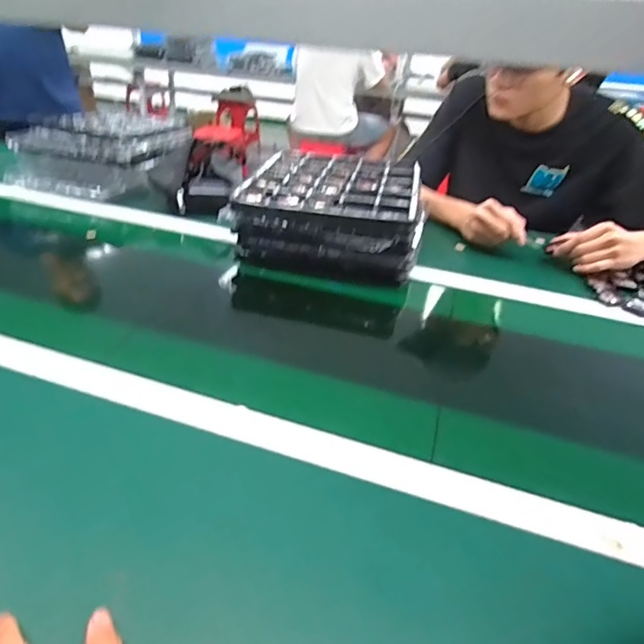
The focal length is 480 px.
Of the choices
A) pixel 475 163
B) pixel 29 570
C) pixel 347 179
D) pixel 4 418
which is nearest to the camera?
pixel 29 570

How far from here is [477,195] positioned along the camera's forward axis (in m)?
1.248

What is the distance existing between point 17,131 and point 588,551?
1.252 meters

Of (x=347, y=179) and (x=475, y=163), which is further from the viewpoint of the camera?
(x=475, y=163)

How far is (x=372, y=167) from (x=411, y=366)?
20.43 inches

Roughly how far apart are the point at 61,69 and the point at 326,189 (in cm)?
136.3

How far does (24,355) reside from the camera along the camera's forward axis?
579mm

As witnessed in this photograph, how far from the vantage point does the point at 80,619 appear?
1.144ft

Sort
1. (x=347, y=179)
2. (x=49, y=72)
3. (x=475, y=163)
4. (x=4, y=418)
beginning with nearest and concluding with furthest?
(x=4, y=418) < (x=347, y=179) < (x=475, y=163) < (x=49, y=72)

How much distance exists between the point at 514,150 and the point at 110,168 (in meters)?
0.918

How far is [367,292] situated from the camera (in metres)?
0.841

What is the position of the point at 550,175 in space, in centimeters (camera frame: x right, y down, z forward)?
(53.5, -34.4, 116.2)

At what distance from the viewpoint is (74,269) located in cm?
191.5

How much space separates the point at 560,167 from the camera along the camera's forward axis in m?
1.146

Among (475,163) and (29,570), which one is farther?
(475,163)

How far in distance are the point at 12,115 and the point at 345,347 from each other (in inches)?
56.48

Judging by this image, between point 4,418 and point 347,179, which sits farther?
point 347,179

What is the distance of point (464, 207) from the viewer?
3.419 feet

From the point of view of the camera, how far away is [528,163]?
3.830 feet

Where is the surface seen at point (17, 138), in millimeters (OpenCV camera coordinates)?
(-673, -404, 1021)

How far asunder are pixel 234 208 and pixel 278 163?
226mm

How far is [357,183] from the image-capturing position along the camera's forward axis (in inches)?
35.97

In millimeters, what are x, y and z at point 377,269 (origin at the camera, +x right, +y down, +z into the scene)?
(92, -89, 815)
